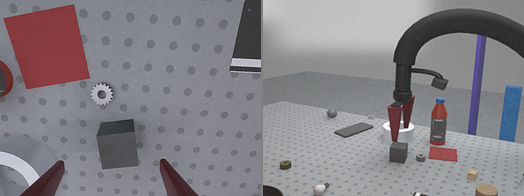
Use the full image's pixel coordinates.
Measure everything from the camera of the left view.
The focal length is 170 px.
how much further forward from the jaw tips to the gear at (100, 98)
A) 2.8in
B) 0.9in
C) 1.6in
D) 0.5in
A)

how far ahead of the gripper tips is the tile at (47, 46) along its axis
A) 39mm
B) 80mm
B)

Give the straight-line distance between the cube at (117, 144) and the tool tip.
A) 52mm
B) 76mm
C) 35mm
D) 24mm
C)

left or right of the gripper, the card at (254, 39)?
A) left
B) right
B)

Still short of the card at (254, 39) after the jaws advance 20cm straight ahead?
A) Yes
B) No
B)

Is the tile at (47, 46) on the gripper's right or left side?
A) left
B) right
A)

